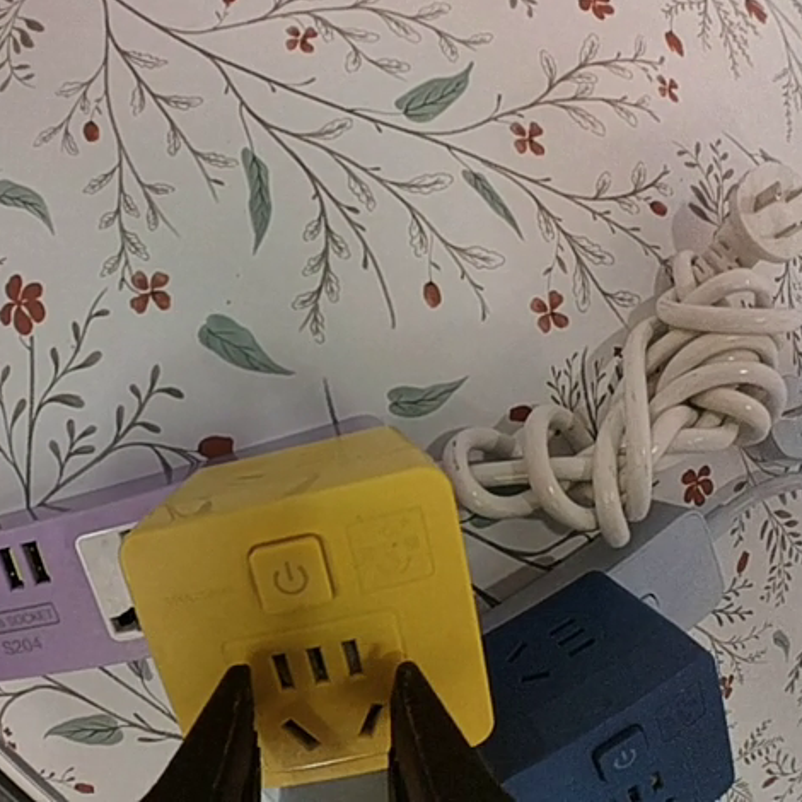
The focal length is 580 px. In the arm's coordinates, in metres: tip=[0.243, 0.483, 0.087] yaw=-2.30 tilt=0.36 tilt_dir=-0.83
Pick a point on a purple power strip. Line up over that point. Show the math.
Purple power strip: pixel (17, 613)
Where the gripper would land: (321, 688)
Gap right in the image: about -0.090 m
Gap up in the image: about -0.016 m, after correcting for the viewing angle (in raw pixels, the point is above the landing spot)
Image right, in the arm's axes = (cos(yaw), sin(yaw)) = (cos(-2.30), sin(-2.30)) = (-0.666, -0.746)
Image up, in the arm's axes = (-sin(yaw), cos(yaw)) = (0.746, -0.666)
Move = gap right * image right + gap up * image up = -0.090 * (-0.666, -0.746) + (-0.016) * (0.746, -0.666) = (0.048, 0.078) m
Goal = tip + move = (0.243, 0.483) + (0.048, 0.078) = (0.291, 0.561) m
Length of the move = sqrt(0.048^2 + 0.078^2) = 0.092 m
Lined up before moving (within 0.02 m)? 0.092 >= 0.02, so no
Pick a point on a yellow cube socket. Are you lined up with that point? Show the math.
Yellow cube socket: pixel (309, 563)
Where the gripper would land: (321, 688)
Gap right in the image: about -0.001 m
Gap up in the image: about 0.024 m
Image right, in the arm's axes = (cos(yaw), sin(yaw)) = (cos(-2.30), sin(-2.30)) = (-0.666, -0.746)
Image up, in the arm's axes = (-sin(yaw), cos(yaw)) = (0.746, -0.666)
Move = gap right * image right + gap up * image up = -0.001 * (-0.666, -0.746) + 0.024 * (0.746, -0.666) = (0.019, -0.015) m
Goal = tip + move = (0.243, 0.483) + (0.019, -0.015) = (0.262, 0.468) m
Length of the move = sqrt(0.019^2 + (-0.015)^2) = 0.024 m
Lined up (within 0.02 m)? 0.024 >= 0.02, so no
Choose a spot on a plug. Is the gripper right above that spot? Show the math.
Plug: pixel (773, 217)
Where the gripper would land: (321, 688)
Gap right in the image: about 0.154 m
Gap up in the image: about 0.101 m
Image right, in the arm's axes = (cos(yaw), sin(yaw)) = (cos(-2.30), sin(-2.30)) = (-0.666, -0.746)
Image up, in the arm's axes = (-sin(yaw), cos(yaw)) = (0.746, -0.666)
Move = gap right * image right + gap up * image up = 0.154 * (-0.666, -0.746) + 0.101 * (0.746, -0.666) = (-0.027, -0.182) m
Goal = tip + move = (0.243, 0.483) + (-0.027, -0.182) = (0.216, 0.301) m
Length of the move = sqrt((-0.027)^2 + (-0.182)^2) = 0.184 m
Lined up (within 0.02 m)? 0.184 >= 0.02, so no
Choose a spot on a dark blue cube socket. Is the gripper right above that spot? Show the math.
Dark blue cube socket: pixel (610, 715)
Where the gripper would land: (321, 688)
Gap right in the image: about 0.062 m
Gap up in the image: about -0.020 m
Image right, in the arm's axes = (cos(yaw), sin(yaw)) = (cos(-2.30), sin(-2.30)) = (-0.666, -0.746)
Image up, in the arm's axes = (-sin(yaw), cos(yaw)) = (0.746, -0.666)
Move = gap right * image right + gap up * image up = 0.062 * (-0.666, -0.746) + (-0.020) * (0.746, -0.666) = (-0.056, -0.033) m
Goal = tip + move = (0.243, 0.483) + (-0.056, -0.033) = (0.187, 0.450) m
Length of the move = sqrt((-0.056)^2 + (-0.033)^2) = 0.065 m
Lined up (within 0.02 m)? 0.065 >= 0.02, so no
